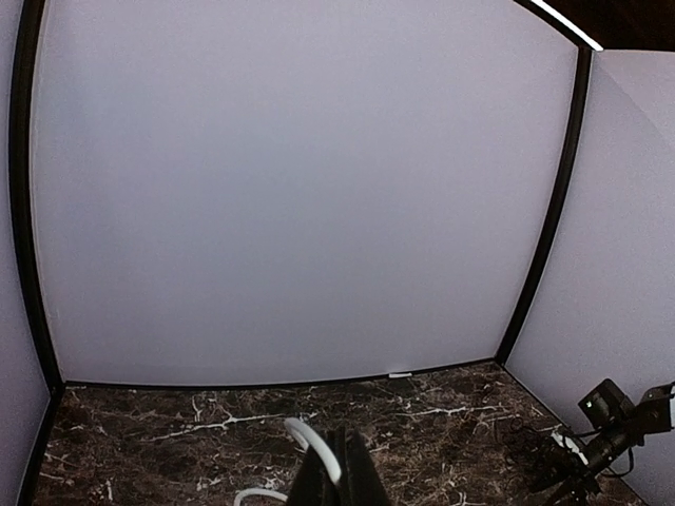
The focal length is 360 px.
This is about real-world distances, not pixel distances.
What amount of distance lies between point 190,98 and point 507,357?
108.5 cm

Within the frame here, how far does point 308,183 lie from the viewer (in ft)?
2.08

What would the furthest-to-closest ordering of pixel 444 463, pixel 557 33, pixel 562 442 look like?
pixel 557 33
pixel 444 463
pixel 562 442

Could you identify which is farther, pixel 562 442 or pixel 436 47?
pixel 436 47

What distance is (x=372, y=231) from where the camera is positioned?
71.4 centimetres

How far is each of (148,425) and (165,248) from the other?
331 mm

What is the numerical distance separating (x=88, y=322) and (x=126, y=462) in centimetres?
27.8

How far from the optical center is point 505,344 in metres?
0.99

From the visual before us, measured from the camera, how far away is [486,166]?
745mm

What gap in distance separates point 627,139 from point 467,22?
479 mm

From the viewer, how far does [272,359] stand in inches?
29.60

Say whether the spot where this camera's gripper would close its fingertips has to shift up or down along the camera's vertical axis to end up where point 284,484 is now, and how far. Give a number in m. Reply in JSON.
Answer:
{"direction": "down", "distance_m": 0.323}

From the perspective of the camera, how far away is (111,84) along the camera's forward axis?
1.515 ft

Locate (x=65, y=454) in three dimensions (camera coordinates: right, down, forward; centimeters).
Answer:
(-44.7, 34.1, 43.5)

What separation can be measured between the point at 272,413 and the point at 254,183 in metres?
0.44

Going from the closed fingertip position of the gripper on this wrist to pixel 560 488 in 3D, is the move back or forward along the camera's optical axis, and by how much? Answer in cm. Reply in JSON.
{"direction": "forward", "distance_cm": 30.7}

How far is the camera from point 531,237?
87.9 centimetres

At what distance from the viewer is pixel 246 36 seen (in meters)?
0.50

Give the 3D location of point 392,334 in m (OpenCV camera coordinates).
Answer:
(0.151, 0.190, 0.833)

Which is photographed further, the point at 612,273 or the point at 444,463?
the point at 612,273

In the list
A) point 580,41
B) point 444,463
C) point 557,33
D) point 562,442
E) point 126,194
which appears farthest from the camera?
point 580,41

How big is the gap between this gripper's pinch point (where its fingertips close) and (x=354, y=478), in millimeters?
25

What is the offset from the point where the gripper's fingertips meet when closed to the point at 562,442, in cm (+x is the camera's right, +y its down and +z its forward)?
(36.0, 23.7, 33.5)

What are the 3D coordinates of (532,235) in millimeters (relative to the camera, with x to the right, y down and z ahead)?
(553, -51, 879)

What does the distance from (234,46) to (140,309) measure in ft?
1.62

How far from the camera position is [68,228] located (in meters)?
0.52

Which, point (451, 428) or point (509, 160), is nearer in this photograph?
point (451, 428)
